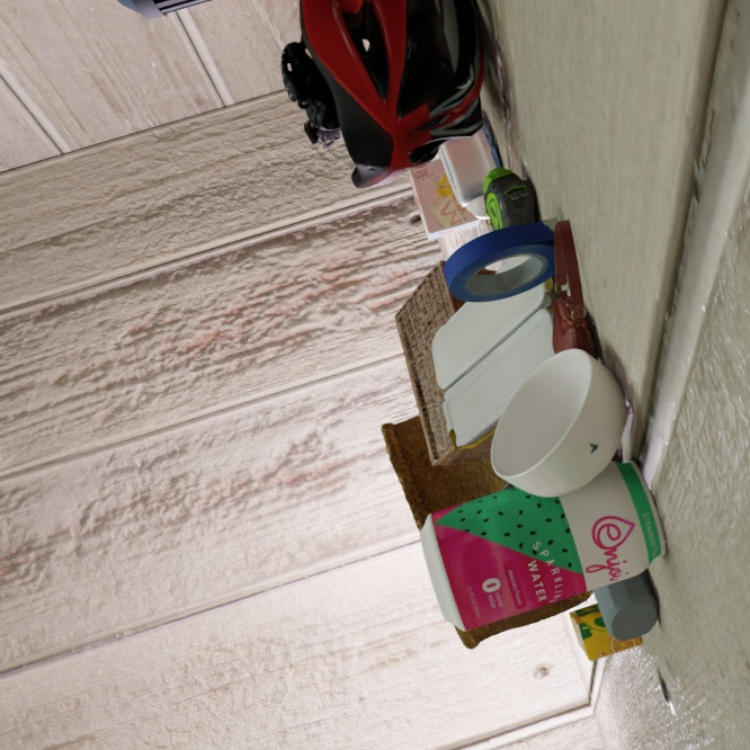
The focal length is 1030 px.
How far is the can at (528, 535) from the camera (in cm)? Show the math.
Edges: (430, 580), (655, 507)
Physical span ~ 17.3 cm
Span in pixels = sqrt((655 - 430)**2 + (580 - 507)**2) = 237 px
Depth = focal length * physical span / span in pixels = 1030 * 17.3 / 237 = 75.2 cm
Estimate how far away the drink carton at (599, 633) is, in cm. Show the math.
Edges: (586, 656), (640, 637)
Physical span ~ 6.3 cm
Span in pixels = sqrt((640 - 586)**2 + (656 - 637)**2) = 57 px
Depth = focal length * physical span / span in pixels = 1030 * 6.3 / 57 = 113.8 cm
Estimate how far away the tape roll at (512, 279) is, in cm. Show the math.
Edges: (443, 276), (555, 252)
Physical span ~ 8.7 cm
Span in pixels = sqrt((555 - 443)**2 + (276 - 252)**2) = 115 px
Depth = focal length * physical span / span in pixels = 1030 * 8.7 / 115 = 77.9 cm
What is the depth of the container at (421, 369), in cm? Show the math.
Edges: (432, 267), (472, 459)
Physical span ~ 20.7 cm
Span in pixels = sqrt((472 - 432)**2 + (459 - 267)**2) = 196 px
Depth = focal length * physical span / span in pixels = 1030 * 20.7 / 196 = 108.8 cm
